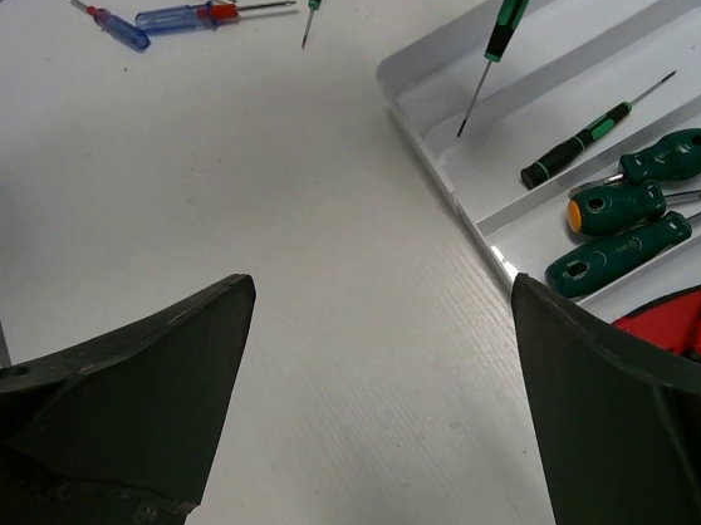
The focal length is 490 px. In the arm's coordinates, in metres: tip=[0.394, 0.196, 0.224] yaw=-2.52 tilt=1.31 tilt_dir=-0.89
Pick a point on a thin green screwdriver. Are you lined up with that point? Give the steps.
Thin green screwdriver: at (515, 3)
Where the gripper would land if lowered vertically: (455, 380)
Offset right in the image ≈ 0.053 m
Offset up in the image ≈ 0.167 m
Image right, in the arm's axes = (cos(yaw), sin(yaw)) = (cos(-2.52), sin(-2.52)) = (-0.813, -0.582)
Image up, in the arm's axes = (-sin(yaw), cos(yaw)) = (0.582, -0.813)
Move = offset right × image right + offset up × image up = 0.053 × (-0.813, -0.582) + 0.167 × (0.582, -0.813) = (0.054, -0.167) m
New position = tip + move = (0.394, 0.196) + (0.054, -0.167) = (0.448, 0.029) m
Length of the move = √(0.054² + (-0.167)²) = 0.176 m
Lined up (within 0.02 m)? 0.176 ≥ 0.02, so no
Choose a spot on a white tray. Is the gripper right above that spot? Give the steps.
White tray: at (641, 5)
Where the gripper would land if lowered vertically: (455, 380)
Offset right in the image ≈ 0.167 m
Offset up in the image ≈ 0.295 m
Image right, in the arm's axes = (cos(yaw), sin(yaw)) = (cos(-2.52), sin(-2.52)) = (-0.813, -0.582)
Image up, in the arm's axes = (-sin(yaw), cos(yaw)) = (0.582, -0.813)
Move = offset right × image right + offset up × image up = 0.167 × (-0.813, -0.582) + 0.295 × (0.582, -0.813) = (0.036, -0.337) m
New position = tip + move = (0.394, 0.196) + (0.036, -0.337) = (0.430, -0.141) m
Length of the move = √(0.036² + (-0.337)²) = 0.339 m
Lined up (within 0.02 m)? 0.339 ≥ 0.02, so no
